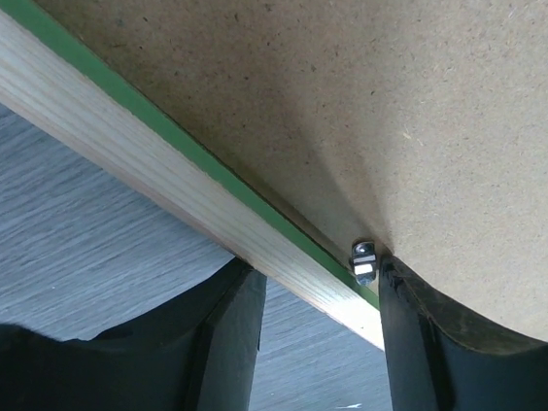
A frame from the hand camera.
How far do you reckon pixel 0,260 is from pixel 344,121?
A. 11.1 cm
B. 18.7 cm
A

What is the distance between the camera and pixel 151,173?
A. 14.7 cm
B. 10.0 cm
B

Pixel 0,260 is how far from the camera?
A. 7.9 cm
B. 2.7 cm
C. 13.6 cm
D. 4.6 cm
C

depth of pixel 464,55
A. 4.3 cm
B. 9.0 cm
B

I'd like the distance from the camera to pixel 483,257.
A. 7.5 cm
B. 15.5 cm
B

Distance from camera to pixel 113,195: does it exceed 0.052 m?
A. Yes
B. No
A

